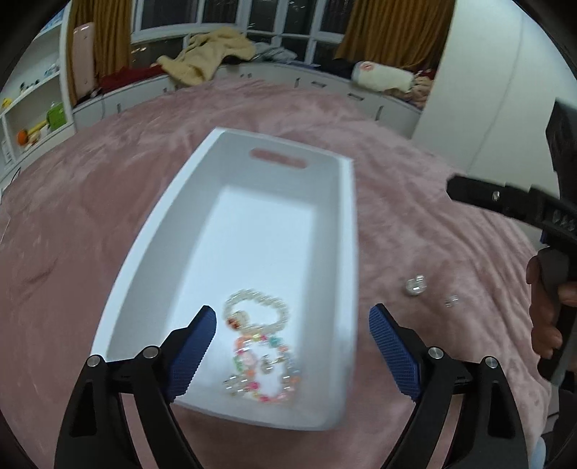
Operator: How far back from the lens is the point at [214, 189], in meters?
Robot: Depth: 0.287m.
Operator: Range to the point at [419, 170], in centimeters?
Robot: The camera is 50.5cm from the point at [419, 170].
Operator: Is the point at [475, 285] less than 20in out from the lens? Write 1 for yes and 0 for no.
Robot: 1
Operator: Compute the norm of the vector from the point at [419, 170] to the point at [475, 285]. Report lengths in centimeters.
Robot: roughly 34.9cm
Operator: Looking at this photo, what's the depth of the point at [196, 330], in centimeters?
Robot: Approximately 8.7cm.
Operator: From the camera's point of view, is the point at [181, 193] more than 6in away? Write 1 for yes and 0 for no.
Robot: 1
